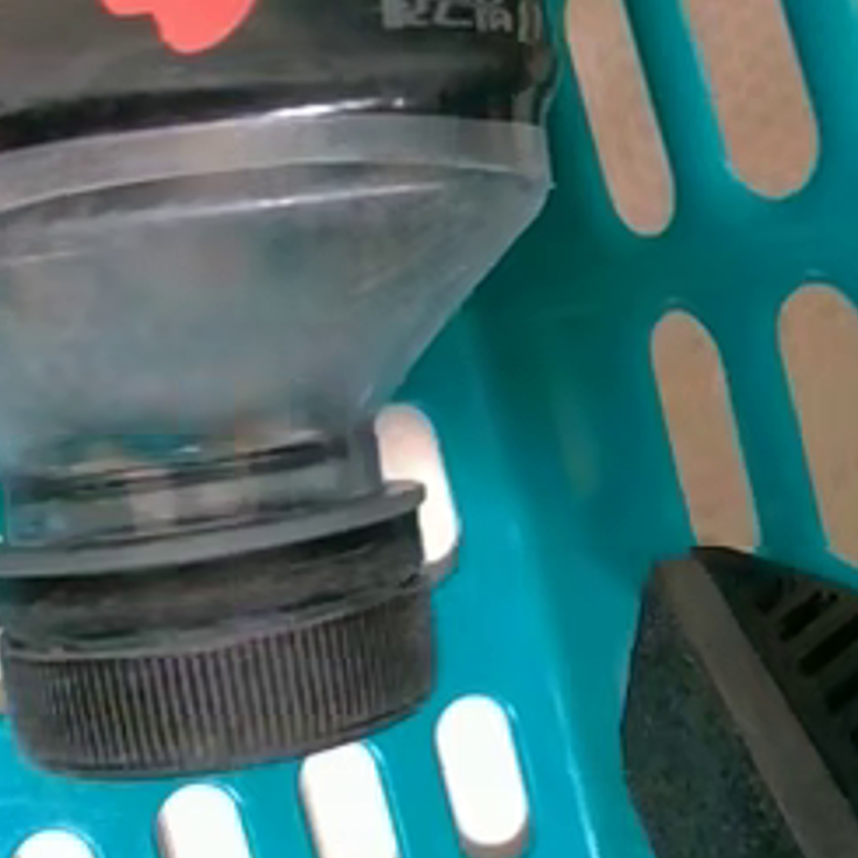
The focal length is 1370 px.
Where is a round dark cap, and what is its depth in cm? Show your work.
Pixel: (169, 656)
Edges: (6, 674), (429, 614)
Apparent size = sqrt((429 - 6)^2 + (674 - 614)^2) = 427 px
Physical size: about 3.5 cm
Depth = focal length * physical size / apparent size = 1370 * 3.5 / 427 = 11.2 cm
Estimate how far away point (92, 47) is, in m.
0.09
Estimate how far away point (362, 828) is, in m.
0.17
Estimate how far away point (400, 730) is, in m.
0.17
